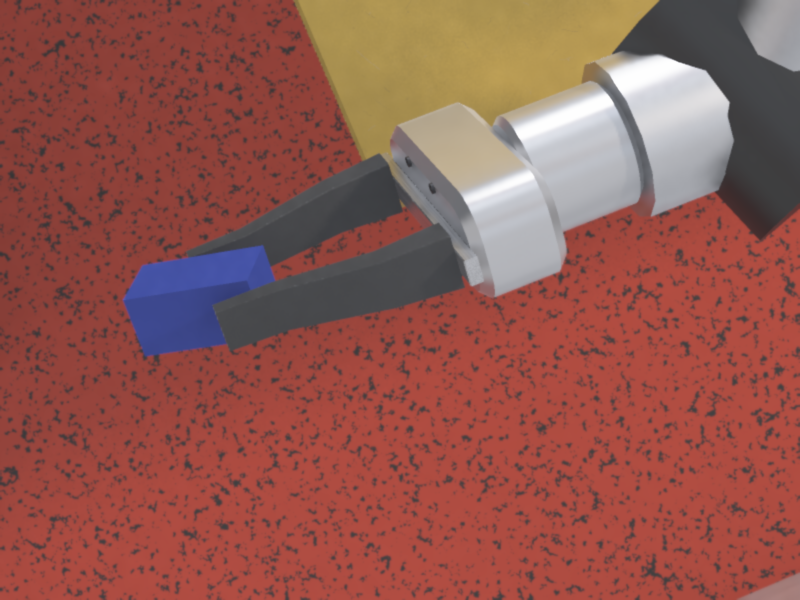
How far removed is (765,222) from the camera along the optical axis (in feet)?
2.556

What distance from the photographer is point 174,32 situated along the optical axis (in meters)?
1.754

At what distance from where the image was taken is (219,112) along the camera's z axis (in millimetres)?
1741

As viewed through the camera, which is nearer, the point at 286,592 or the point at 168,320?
the point at 168,320

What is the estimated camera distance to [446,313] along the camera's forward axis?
5.590 feet

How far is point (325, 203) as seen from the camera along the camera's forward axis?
2.639 feet

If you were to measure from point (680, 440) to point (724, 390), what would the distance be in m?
0.062

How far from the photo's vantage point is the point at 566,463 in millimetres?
1680

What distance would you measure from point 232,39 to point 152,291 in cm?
102.6

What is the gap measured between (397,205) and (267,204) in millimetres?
921

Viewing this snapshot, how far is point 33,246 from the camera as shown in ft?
5.692

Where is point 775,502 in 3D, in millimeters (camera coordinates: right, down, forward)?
(346, 186, 1664)

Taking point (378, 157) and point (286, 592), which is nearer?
point (378, 157)

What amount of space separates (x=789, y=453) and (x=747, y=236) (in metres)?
0.206

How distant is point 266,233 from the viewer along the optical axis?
79.4 cm

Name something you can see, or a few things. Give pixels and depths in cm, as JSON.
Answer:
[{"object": "block", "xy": [190, 296], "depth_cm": 74.9}]

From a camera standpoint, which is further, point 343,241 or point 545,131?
point 343,241

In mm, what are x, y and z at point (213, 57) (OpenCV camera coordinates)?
(-180, -234, 1748)
